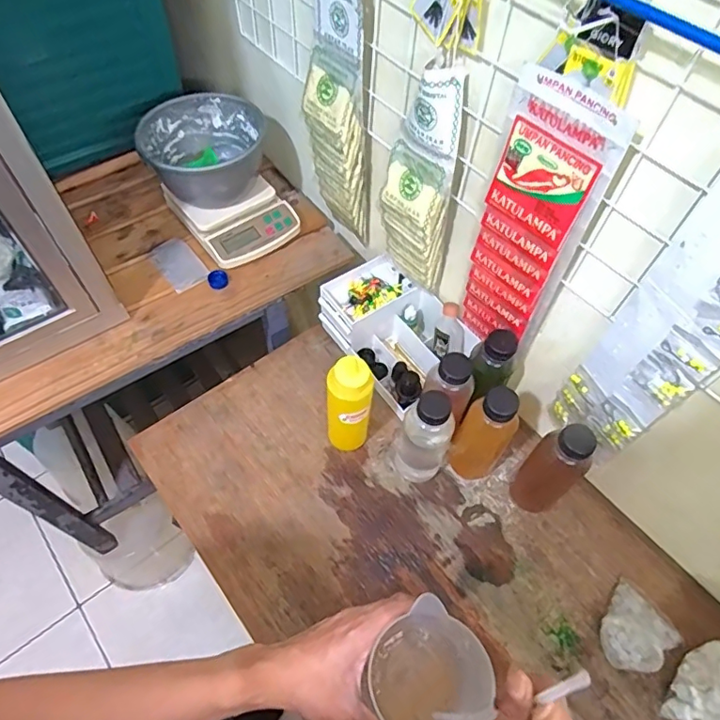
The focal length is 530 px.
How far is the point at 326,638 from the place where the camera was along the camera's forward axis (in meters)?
0.456

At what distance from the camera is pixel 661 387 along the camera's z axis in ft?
1.721

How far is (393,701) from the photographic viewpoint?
507 mm

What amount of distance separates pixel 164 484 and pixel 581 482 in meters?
0.616

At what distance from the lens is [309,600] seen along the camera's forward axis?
2.246 ft

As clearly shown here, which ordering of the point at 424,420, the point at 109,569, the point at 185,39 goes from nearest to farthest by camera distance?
the point at 424,420
the point at 185,39
the point at 109,569

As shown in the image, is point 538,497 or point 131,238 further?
point 131,238

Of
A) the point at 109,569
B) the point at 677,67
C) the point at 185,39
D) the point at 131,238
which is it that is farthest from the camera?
the point at 109,569

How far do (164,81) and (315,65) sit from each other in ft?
1.440

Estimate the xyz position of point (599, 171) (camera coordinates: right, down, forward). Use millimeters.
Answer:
(215, -169, 471)

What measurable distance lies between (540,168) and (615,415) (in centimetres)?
29.7

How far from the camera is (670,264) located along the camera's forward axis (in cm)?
47.0

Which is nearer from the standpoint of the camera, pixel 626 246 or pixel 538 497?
pixel 626 246

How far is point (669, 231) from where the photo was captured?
0.467 meters

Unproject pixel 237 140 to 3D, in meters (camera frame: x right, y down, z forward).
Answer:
(-0.214, -0.383, 0.917)

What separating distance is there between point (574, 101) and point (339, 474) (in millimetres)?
545

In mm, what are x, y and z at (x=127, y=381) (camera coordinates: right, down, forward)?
(-365, 33, 824)

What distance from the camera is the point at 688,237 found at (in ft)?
1.455

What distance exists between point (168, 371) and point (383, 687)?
4.114ft

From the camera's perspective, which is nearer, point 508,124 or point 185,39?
point 508,124

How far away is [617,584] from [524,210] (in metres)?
0.510

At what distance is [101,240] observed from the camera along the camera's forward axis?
89.9 centimetres

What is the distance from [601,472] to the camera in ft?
2.475
